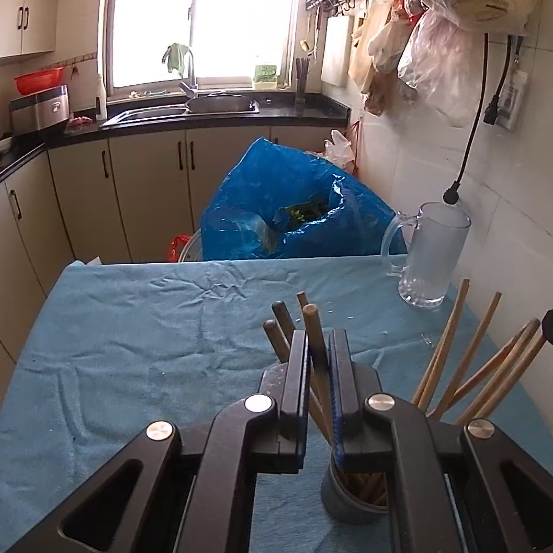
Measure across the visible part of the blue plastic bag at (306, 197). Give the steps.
Actual size ≈ 39.1 cm
Endpoints: (212, 200), (376, 195)
Size in pixels = √((376 − 212)² + (200 − 195)²) = 164 px
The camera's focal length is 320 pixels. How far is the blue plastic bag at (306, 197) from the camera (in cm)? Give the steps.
Distance from the camera = focal length × actual size ÷ size in pixels = 320 × 39.1 ÷ 164 = 76.3 cm
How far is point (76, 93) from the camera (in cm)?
130.5
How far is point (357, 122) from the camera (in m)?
1.209
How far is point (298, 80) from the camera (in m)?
1.593
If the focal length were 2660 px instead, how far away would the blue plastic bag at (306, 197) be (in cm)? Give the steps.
Distance from the camera = focal length × actual size ÷ size in pixels = 2660 × 39.1 ÷ 164 = 634.2 cm
